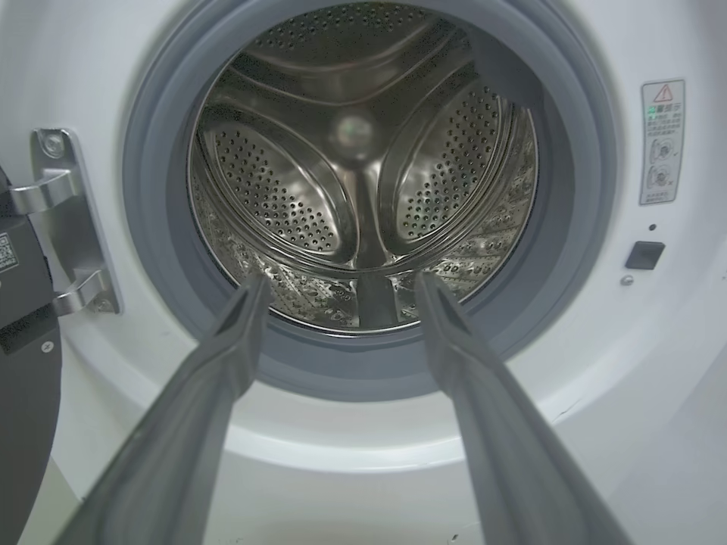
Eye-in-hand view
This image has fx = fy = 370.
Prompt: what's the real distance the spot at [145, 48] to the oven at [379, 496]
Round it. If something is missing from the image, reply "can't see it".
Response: can't see it

Prompt: Point to the porthole, then give the depth in m. If something is missing from the image, reply "can't see it".
Response: [549, 228], 0.30 m

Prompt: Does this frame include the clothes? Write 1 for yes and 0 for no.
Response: 0

